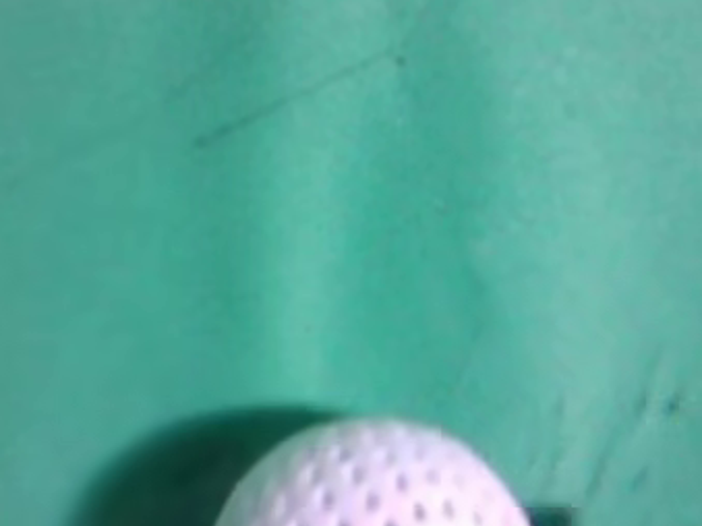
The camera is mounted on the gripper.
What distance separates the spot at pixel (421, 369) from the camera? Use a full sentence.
From the lens, the spot at pixel (421, 369) is about 5.8in away.
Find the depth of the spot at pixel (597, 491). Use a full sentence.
The distance from the camera to the spot at pixel (597, 491) is 5.9in.
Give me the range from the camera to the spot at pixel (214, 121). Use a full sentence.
From the look of it, the spot at pixel (214, 121) is 5.5in from the camera.
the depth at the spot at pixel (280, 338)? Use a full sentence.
The spot at pixel (280, 338) has a depth from the camera of 5.7in.
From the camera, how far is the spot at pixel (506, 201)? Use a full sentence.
The spot at pixel (506, 201) lies at roughly 5.6in from the camera.
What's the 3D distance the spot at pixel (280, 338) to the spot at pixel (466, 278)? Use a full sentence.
The distance from the spot at pixel (280, 338) to the spot at pixel (466, 278) is 1.1in.
